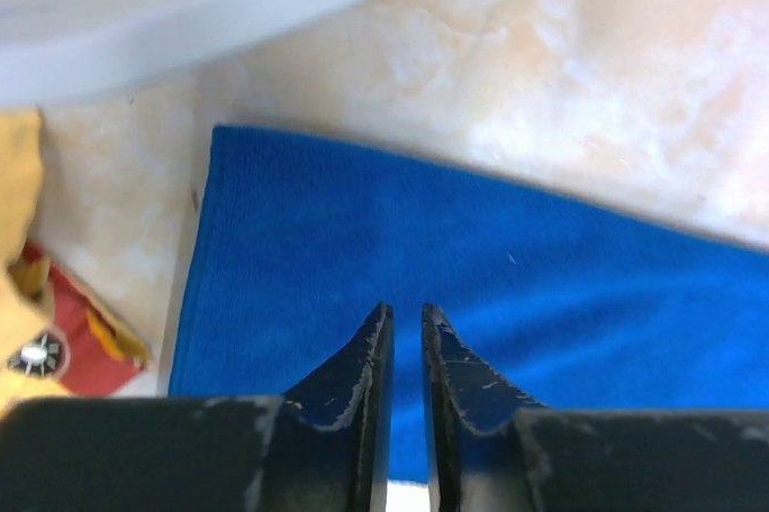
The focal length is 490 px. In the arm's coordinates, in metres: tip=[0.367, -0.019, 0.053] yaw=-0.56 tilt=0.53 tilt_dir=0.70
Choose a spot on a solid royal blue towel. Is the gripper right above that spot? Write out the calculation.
Solid royal blue towel: pixel (629, 314)
Spot straight below the gripper: (390, 274)
Error right in the picture ~ 0.103 m
Error up in the picture ~ -0.027 m
Picture right, in the arm's axes = (cos(yaw), sin(yaw)) = (cos(-0.56), sin(-0.56)) = (0.847, -0.531)
Picture up, in the arm's axes = (-sin(yaw), cos(yaw)) = (0.531, 0.847)
Move = error right * picture right + error up * picture up = 0.103 * (0.847, -0.531) + (-0.027) * (0.531, 0.847) = (0.073, -0.078) m
Goal = tip + move = (0.367, -0.019) + (0.073, -0.078) = (0.440, -0.097) m
Distance to move = sqrt(0.073**2 + (-0.078)**2) = 0.107 m
Lined up (within 0.02 m)? 0.107 >= 0.02, so no
